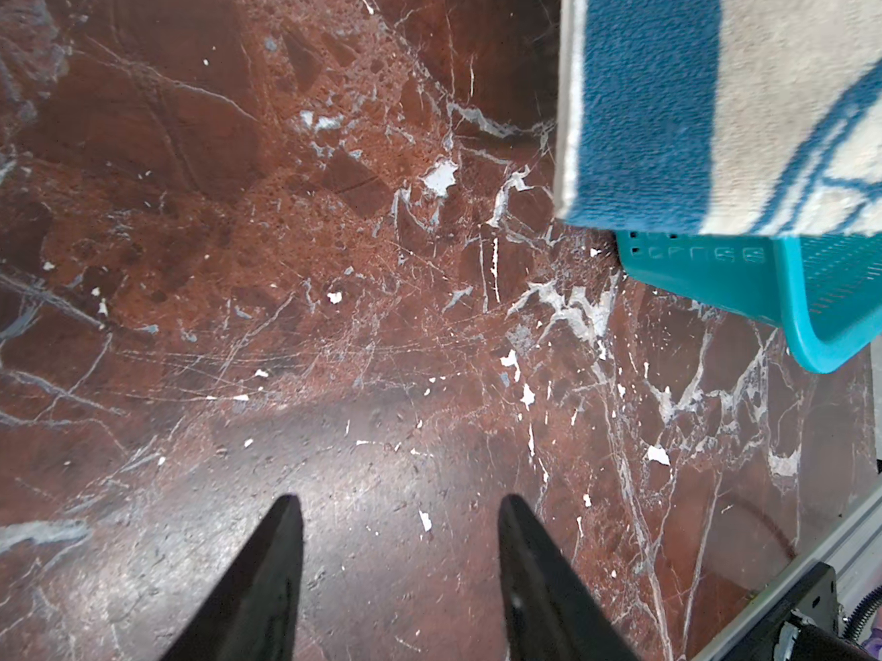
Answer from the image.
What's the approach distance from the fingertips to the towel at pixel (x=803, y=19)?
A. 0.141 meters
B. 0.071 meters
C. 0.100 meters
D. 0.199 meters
C
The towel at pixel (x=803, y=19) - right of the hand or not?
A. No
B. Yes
B
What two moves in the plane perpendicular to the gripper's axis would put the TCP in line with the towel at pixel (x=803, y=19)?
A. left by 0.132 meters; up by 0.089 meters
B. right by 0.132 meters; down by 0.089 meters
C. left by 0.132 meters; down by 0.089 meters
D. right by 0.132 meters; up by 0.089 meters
D
